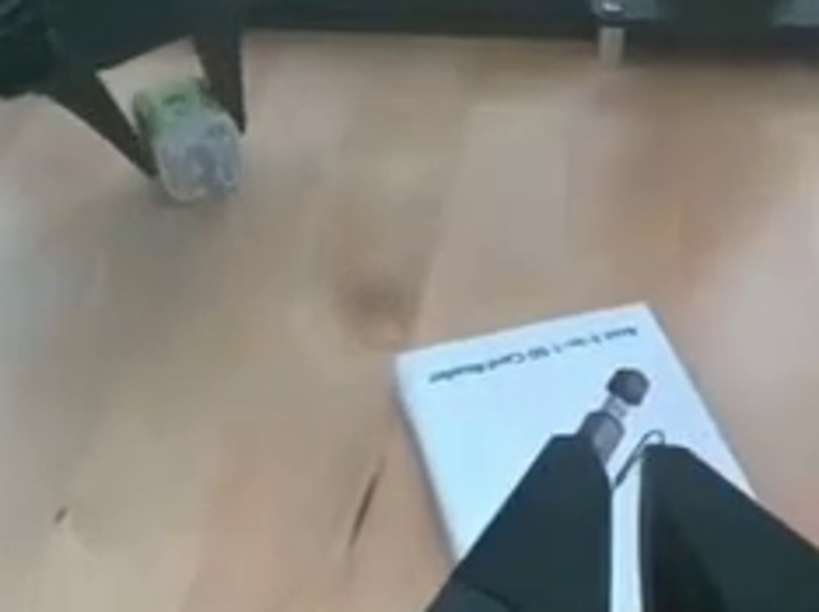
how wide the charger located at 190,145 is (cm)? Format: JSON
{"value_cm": 3}
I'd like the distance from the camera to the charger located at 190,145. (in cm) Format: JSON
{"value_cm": 43}
